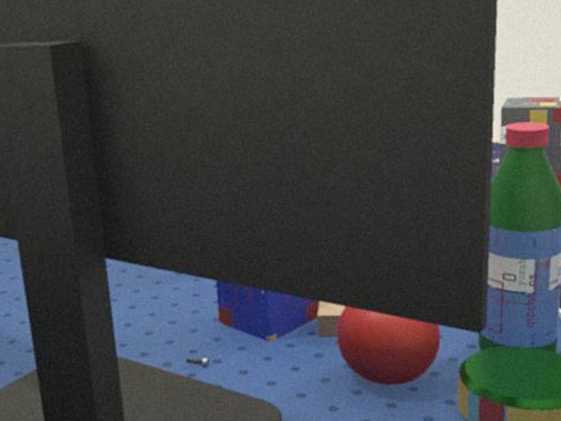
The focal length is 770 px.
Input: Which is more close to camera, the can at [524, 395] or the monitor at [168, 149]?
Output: monitor
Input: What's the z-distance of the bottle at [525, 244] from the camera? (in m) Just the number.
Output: 0.606
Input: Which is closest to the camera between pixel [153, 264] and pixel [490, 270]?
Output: pixel [153, 264]
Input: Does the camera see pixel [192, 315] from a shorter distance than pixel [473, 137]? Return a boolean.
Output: false
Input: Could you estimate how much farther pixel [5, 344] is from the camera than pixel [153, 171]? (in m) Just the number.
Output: 0.245
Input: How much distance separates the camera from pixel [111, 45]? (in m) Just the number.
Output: 0.441
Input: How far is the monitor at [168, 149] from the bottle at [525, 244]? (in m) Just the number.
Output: 0.305
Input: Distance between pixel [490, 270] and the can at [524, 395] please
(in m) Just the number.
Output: 0.131
